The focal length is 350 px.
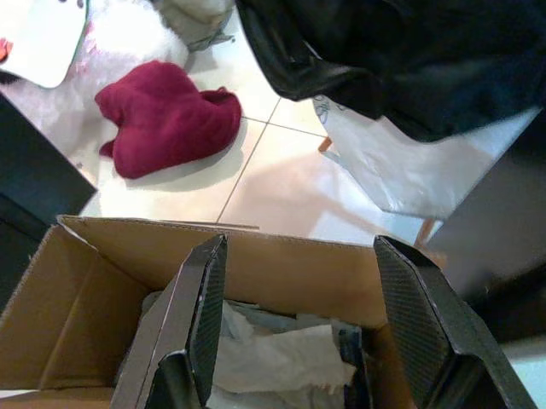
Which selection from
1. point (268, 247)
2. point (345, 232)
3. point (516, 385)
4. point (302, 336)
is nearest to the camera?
point (516, 385)

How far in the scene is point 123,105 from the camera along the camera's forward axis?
917 mm

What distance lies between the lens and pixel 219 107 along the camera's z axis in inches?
39.10

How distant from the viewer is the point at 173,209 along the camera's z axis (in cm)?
92.7

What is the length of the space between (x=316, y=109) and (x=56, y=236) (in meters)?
0.476

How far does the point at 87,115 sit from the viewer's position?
1.005 m

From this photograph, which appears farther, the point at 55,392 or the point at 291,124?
the point at 291,124

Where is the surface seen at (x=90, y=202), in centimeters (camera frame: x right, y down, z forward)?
(-50.0, 0.5, 94.2)

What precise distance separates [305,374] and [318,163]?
0.585 metres

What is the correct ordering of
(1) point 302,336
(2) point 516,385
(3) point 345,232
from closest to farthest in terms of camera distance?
(2) point 516,385 → (1) point 302,336 → (3) point 345,232

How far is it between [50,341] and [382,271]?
45.0 centimetres

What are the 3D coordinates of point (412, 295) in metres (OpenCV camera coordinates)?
(0.035, 0.024, 0.086)

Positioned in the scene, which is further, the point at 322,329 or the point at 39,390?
the point at 322,329

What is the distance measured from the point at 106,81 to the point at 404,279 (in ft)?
3.455

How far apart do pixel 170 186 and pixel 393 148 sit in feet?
2.038

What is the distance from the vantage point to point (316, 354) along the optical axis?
0.556 m

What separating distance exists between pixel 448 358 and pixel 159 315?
0.200ft

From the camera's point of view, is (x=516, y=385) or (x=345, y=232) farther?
(x=345, y=232)

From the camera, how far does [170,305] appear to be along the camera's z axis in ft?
0.260

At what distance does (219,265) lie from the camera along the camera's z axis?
100 millimetres

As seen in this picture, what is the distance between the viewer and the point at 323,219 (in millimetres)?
892

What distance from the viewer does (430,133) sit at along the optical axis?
1.518 ft

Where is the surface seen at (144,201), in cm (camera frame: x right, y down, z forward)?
(-34.9, 0.2, 94.0)
